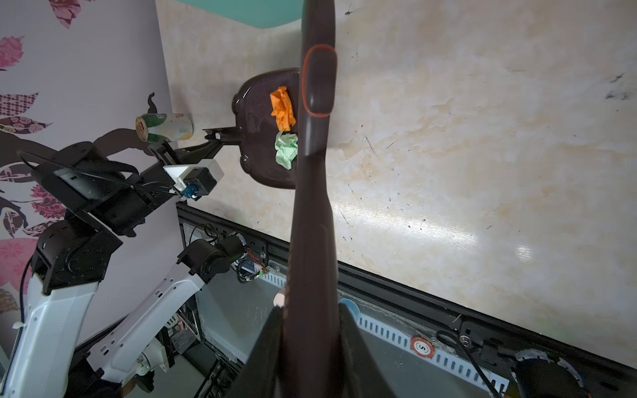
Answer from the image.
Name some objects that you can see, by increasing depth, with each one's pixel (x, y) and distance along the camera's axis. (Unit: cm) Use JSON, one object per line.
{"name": "orange crumpled paper", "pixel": [281, 102], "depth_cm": 32.9}
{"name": "light green crumpled paper", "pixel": [286, 145], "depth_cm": 33.8}

